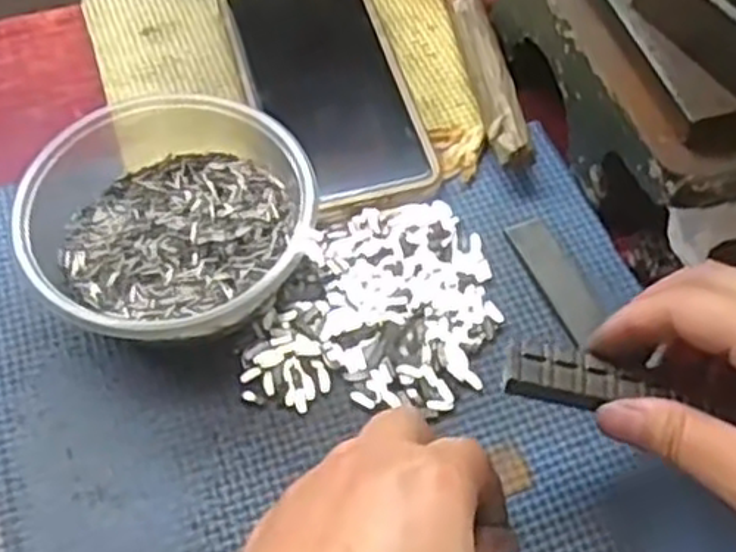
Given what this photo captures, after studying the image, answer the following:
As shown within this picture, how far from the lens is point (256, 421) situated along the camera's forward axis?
34.8 centimetres

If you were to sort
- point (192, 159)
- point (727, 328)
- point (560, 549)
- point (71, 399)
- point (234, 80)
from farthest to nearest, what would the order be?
point (234, 80) → point (192, 159) → point (71, 399) → point (560, 549) → point (727, 328)

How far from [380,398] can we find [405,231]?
0.079 metres

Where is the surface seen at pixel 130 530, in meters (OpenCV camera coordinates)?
(-0.086, 0.093, 0.325)

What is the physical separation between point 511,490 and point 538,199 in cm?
14.1

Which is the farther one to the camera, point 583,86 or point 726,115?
point 583,86

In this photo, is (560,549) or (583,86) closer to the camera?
(560,549)

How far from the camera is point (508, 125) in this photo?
1.321 ft

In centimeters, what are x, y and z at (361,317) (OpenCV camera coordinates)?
(-0.3, 1.7, 36.9)

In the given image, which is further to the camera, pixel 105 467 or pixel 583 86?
pixel 583 86

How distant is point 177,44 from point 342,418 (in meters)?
0.230

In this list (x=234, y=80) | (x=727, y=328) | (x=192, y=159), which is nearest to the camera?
(x=727, y=328)

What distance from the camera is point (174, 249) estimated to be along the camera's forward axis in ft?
1.202

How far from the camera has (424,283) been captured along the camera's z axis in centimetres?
37.8

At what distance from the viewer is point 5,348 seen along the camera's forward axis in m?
0.367

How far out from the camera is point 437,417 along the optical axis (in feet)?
1.141

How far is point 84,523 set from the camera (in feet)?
1.074

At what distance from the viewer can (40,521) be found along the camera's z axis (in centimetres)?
32.8

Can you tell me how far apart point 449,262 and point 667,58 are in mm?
120

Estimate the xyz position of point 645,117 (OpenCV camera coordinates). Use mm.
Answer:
(109, -62, 347)

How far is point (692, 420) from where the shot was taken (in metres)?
0.283

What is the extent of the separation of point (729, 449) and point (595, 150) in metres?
0.160

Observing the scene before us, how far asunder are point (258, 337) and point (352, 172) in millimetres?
94
